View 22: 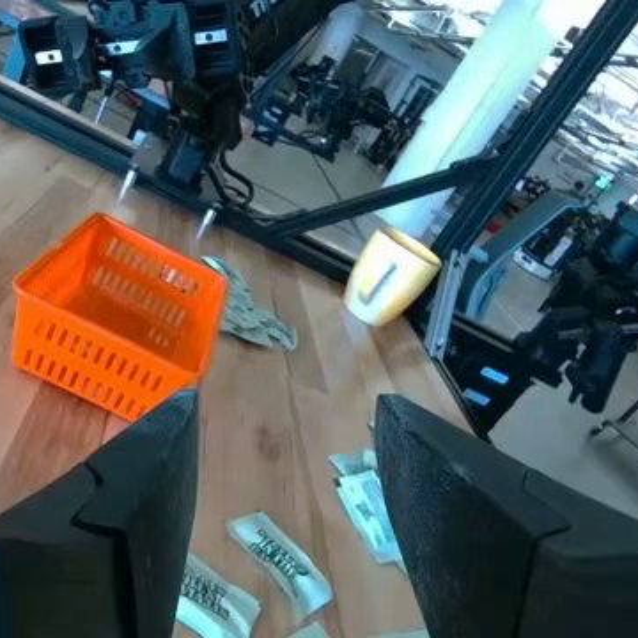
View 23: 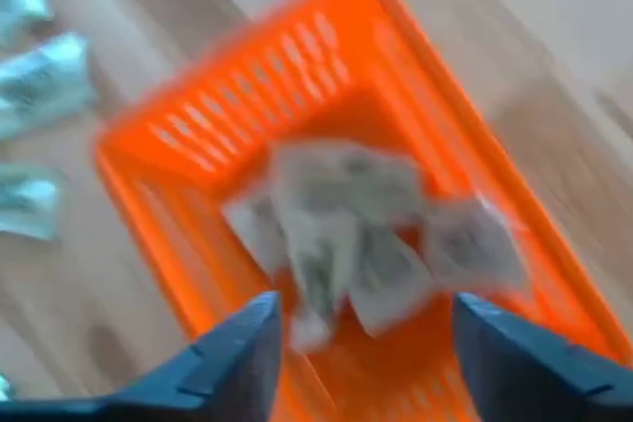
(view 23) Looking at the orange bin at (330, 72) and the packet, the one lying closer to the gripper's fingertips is the orange bin.
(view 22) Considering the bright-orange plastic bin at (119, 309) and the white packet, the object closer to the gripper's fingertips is the white packet.
